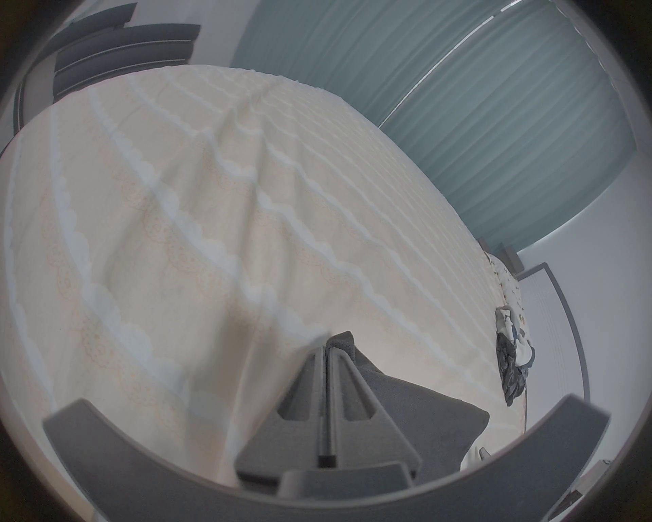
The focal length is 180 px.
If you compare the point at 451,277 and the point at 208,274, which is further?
the point at 451,277

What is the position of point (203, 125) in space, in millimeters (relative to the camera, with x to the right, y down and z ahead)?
(-143, -159, 148)

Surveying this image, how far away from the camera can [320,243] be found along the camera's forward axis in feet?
0.549

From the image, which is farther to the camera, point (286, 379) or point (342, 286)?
point (342, 286)

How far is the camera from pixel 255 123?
205 mm

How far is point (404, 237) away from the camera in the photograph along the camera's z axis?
0.935ft

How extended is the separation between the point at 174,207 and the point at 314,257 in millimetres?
120

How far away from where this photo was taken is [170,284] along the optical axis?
0.276ft

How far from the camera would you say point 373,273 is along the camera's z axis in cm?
19.1

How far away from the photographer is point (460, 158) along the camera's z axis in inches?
39.90

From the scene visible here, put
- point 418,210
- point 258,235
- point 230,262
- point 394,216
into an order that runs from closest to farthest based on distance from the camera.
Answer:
point 230,262 < point 258,235 < point 394,216 < point 418,210

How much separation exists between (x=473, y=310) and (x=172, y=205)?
0.575m

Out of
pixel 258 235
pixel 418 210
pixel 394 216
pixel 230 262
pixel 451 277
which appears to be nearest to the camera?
pixel 230 262

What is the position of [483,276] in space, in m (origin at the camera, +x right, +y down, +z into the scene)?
(0.724, 0.068, 0.639)

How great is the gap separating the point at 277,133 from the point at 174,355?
0.939 ft

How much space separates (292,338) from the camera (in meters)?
0.113

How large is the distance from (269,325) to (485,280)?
94.1 cm

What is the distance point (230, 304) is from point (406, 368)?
17.5 centimetres

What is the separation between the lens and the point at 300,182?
194 millimetres

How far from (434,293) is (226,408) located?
0.302 metres

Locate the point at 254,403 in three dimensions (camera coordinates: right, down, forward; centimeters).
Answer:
(-4.1, 8.2, 8.1)

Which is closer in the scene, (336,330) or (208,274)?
(208,274)

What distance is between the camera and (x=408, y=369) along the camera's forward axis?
15.6 cm
